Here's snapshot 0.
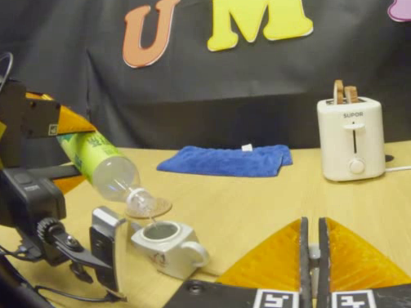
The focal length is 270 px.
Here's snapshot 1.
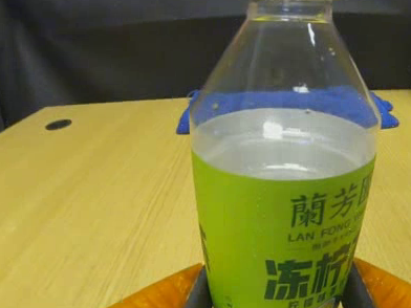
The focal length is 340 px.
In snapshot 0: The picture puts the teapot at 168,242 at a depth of 251 mm.
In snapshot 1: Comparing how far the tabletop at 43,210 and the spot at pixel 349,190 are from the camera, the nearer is the spot at pixel 349,190.
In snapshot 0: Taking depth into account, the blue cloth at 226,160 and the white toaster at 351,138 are 346 mm apart.
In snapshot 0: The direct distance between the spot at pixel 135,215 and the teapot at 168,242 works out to 212 mm.
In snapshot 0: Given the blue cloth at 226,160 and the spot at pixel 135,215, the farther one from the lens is the blue cloth at 226,160.
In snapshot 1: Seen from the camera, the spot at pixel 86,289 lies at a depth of 210 mm.
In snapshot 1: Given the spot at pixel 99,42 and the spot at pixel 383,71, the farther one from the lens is the spot at pixel 99,42.
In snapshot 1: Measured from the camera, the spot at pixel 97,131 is 510 mm away.
